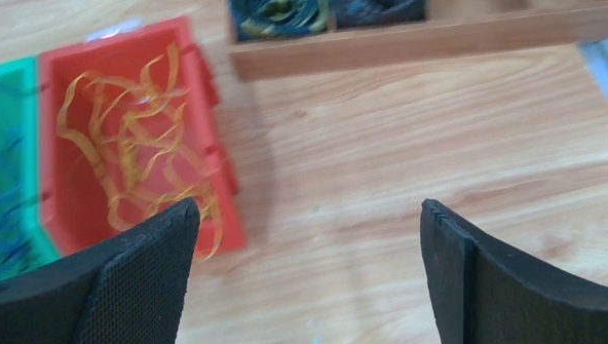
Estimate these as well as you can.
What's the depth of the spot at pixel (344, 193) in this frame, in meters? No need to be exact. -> 0.36 m.
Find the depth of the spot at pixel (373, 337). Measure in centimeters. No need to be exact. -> 32 cm.
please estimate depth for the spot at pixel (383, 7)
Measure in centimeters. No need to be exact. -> 36 cm.
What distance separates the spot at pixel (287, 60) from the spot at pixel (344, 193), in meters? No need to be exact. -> 0.13 m.
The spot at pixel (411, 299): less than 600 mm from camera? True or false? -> True.
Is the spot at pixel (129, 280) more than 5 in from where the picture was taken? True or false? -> False.
